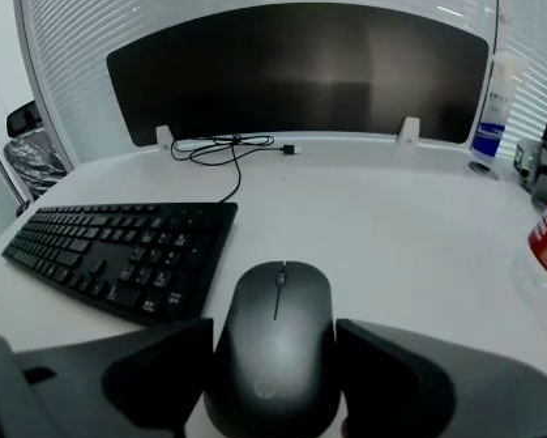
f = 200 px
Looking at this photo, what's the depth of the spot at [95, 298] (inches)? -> 4.8 inches.
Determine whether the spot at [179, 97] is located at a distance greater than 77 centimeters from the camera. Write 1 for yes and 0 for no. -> 0
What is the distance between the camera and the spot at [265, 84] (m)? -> 0.327 meters.
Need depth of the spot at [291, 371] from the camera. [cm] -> 7.0 centimeters.
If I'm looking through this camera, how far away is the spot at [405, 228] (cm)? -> 17.8 centimeters.
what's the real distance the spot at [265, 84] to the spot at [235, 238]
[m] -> 0.305 meters.
